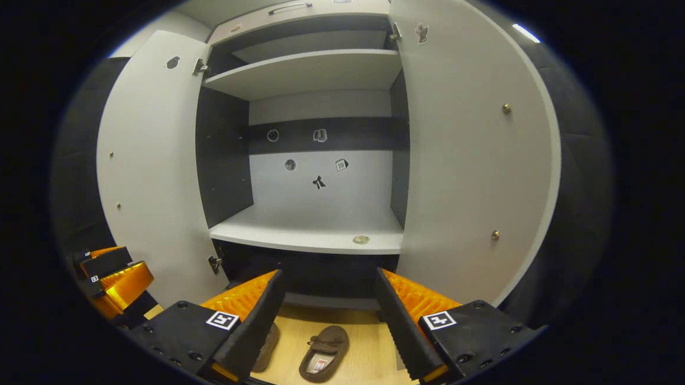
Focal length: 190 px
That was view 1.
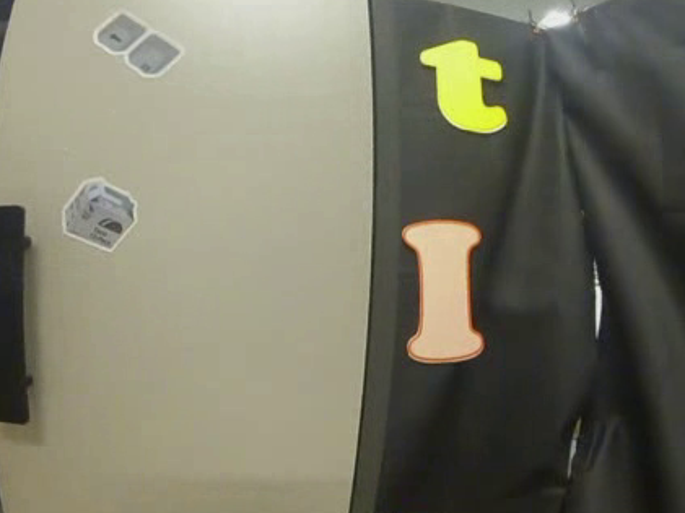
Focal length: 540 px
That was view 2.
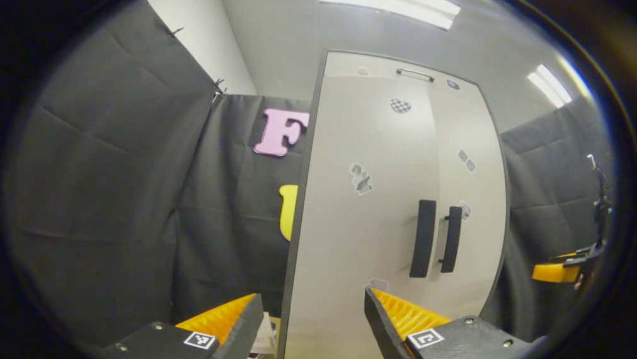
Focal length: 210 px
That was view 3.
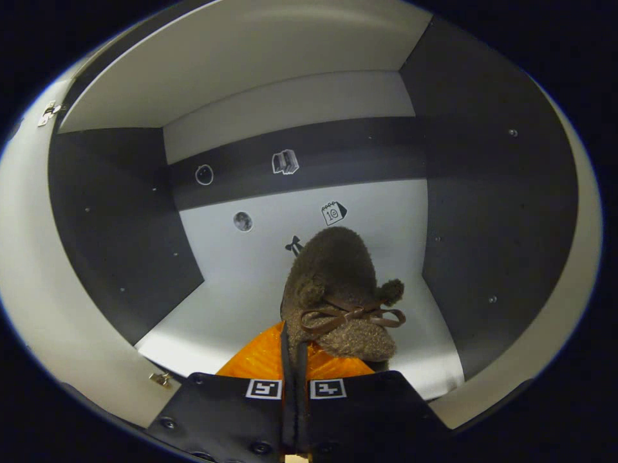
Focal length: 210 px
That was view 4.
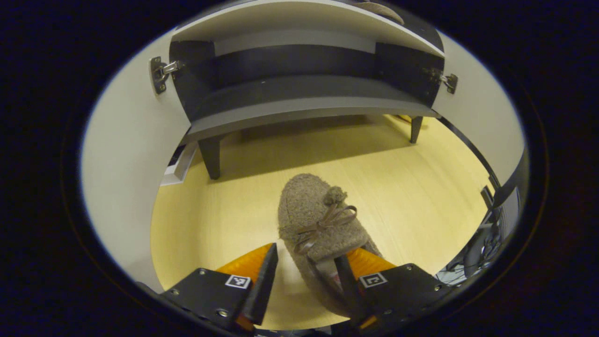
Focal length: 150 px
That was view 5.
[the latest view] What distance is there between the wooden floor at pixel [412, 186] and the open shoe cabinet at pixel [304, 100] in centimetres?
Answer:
29.3
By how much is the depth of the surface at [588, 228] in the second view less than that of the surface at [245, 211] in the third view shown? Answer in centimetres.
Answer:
25.1
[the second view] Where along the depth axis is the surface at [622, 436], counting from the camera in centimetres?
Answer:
89.4
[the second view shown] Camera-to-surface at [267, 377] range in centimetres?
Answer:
29.8
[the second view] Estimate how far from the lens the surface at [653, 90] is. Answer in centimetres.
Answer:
90.9
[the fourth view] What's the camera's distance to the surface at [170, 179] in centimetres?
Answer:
36.2
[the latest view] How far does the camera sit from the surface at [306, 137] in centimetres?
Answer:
35.8
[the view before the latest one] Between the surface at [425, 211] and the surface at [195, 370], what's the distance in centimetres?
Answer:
45.5
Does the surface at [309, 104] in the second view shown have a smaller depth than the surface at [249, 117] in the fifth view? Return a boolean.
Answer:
False
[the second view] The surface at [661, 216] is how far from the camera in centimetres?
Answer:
88.5
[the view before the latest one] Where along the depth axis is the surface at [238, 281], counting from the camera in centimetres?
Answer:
43.0
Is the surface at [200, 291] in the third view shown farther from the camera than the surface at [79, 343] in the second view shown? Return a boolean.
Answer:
True
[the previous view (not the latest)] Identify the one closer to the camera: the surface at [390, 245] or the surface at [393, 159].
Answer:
surface at [393, 159]
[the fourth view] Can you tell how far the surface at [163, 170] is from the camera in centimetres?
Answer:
34.2
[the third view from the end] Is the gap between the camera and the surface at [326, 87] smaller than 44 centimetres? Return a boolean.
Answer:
False
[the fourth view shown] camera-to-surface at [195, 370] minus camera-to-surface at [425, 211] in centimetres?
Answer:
-12.6
